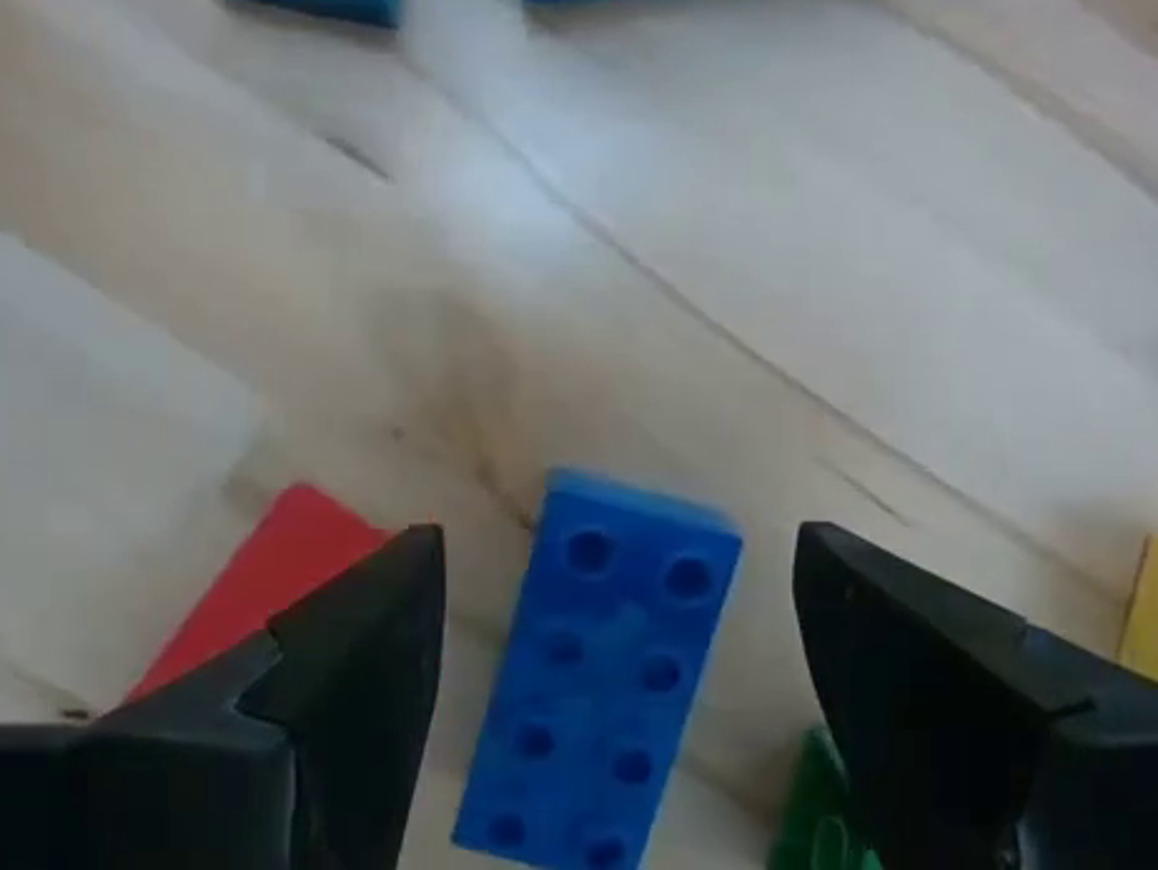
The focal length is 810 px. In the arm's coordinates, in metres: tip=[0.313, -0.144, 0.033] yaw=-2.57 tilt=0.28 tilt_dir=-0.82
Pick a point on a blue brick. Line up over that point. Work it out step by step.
Blue brick: at (605, 683)
Going straight down, the gripper lands at: (612, 528)
Error right in the image ≈ 0.000 m
Error up in the image ≈ -0.026 m
Image right, in the arm's axes = (cos(yaw), sin(yaw)) = (cos(-2.57), sin(-2.57)) = (-0.841, -0.541)
Image up, in the arm's axes = (-sin(yaw), cos(yaw)) = (0.541, -0.841)
Move = error right × image right + error up × image up = 0.000 × (-0.841, -0.541) + (-0.026) × (0.541, -0.841) = (-0.014, 0.022) m
Target = tip + move = (0.313, -0.144) + (-0.014, 0.022) = (0.299, -0.122) m
Length of the move = √((-0.014)² + 0.022²) = 0.026 m
Lined up before the move (within 0.02 m)? 0.026 ≥ 0.02, so no
